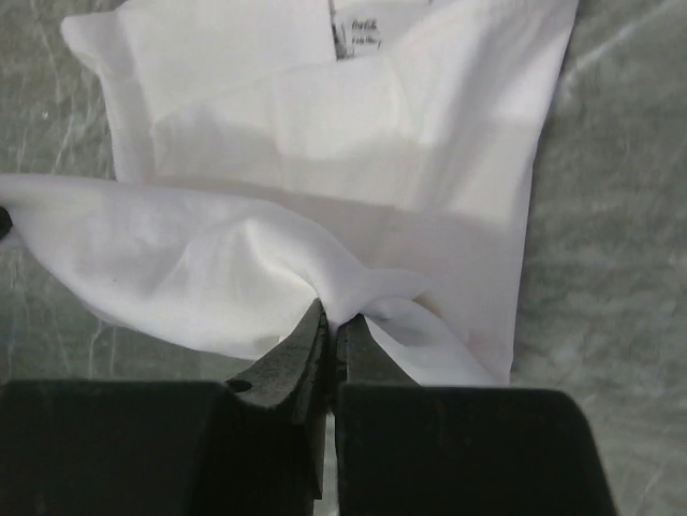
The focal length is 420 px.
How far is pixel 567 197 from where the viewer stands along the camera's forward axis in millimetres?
216

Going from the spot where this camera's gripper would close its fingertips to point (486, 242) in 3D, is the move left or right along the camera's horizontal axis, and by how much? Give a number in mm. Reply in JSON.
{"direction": "right", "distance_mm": 79}

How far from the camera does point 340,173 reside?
0.259 meters

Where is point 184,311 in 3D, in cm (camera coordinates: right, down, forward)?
(-7.8, 2.6, 19.6)

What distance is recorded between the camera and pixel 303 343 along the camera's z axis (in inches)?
3.93

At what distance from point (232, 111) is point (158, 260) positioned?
12.3 cm

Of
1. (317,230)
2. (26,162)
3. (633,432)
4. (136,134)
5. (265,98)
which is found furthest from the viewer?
(26,162)

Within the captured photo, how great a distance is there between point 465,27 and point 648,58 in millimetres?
84

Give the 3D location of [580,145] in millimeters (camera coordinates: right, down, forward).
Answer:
(114, -55, 209)

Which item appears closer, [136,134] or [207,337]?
[207,337]

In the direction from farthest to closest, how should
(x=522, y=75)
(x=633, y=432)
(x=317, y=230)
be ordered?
(x=633, y=432), (x=522, y=75), (x=317, y=230)

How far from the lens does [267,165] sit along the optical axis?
279mm

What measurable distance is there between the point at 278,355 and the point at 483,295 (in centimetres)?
17.1

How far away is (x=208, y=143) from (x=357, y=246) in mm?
132

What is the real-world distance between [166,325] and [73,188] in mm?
111

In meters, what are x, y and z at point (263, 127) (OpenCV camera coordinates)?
(-0.058, -0.084, 0.276)

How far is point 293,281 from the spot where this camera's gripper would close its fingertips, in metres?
0.032

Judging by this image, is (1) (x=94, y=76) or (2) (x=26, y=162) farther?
(2) (x=26, y=162)

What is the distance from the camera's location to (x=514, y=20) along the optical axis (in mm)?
201

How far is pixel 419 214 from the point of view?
24.2 centimetres

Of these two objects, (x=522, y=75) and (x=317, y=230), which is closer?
(x=317, y=230)

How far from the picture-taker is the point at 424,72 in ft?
0.733

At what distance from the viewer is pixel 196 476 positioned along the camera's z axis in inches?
1.17

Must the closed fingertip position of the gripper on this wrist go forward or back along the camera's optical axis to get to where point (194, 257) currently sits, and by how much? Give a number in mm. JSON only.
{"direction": "forward", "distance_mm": 54}

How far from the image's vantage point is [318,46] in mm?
252

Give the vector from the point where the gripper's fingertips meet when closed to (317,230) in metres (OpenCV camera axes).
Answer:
(-0.009, -0.029, 0.023)

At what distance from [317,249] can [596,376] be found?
0.583 ft
